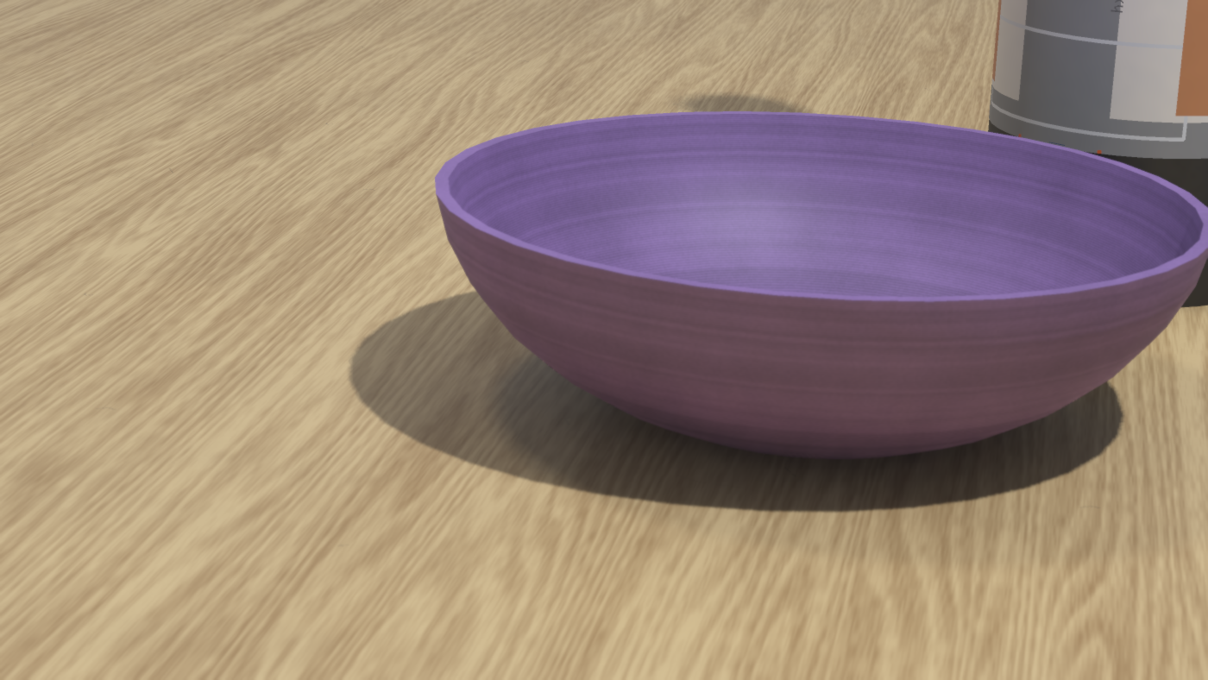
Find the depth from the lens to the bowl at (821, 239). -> approx. 654 millimetres
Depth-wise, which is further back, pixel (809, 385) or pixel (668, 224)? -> pixel (668, 224)
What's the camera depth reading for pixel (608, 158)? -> approx. 646 millimetres
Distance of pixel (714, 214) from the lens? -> approx. 654 millimetres
